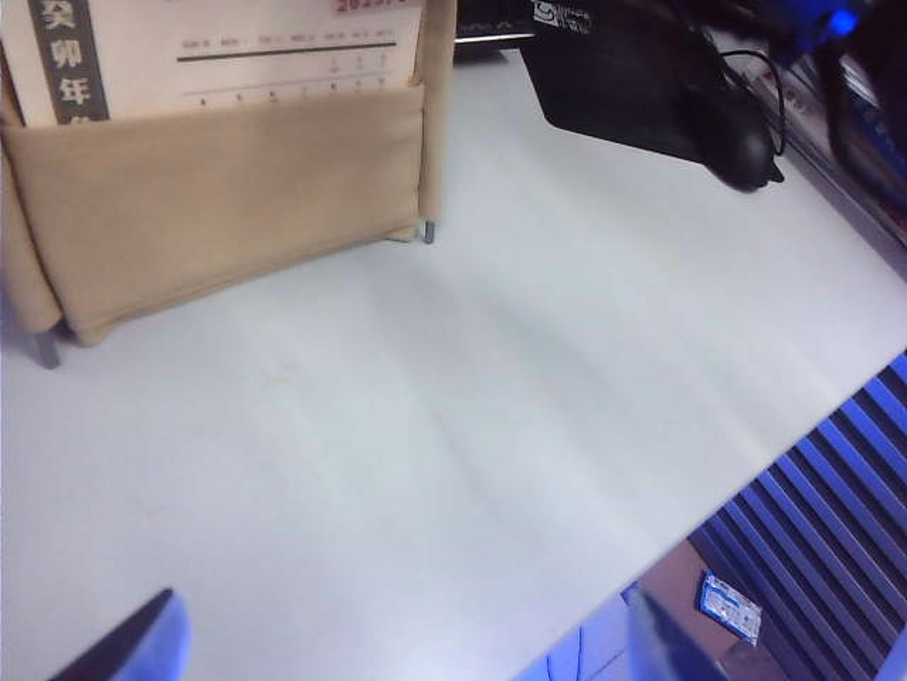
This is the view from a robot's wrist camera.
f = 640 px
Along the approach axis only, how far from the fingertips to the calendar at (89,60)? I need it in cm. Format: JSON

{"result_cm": 15.5}

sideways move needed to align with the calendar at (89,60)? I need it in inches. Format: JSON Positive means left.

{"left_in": 4.3}

